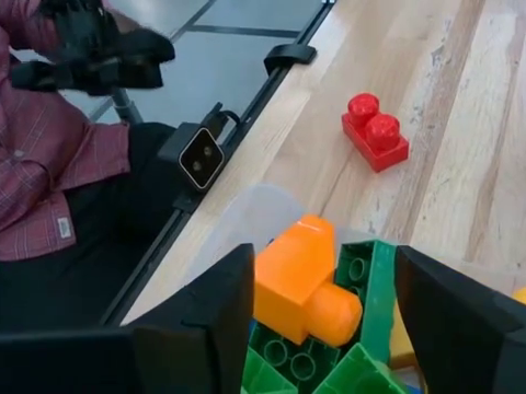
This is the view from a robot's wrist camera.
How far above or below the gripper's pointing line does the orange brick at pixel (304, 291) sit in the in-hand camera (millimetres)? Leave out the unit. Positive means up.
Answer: -44
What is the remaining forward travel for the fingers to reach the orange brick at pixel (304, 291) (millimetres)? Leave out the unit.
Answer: 45
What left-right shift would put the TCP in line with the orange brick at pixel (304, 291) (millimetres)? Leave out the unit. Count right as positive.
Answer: -6
